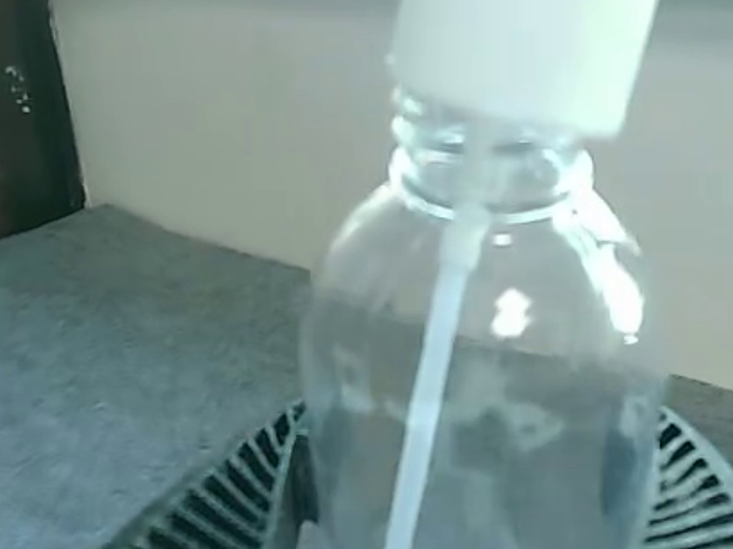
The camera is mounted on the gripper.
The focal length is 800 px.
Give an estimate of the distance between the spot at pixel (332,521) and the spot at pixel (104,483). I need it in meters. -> 0.354
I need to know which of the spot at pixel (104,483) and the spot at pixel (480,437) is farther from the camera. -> spot at pixel (104,483)
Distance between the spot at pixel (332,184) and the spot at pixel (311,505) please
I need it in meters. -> 0.522
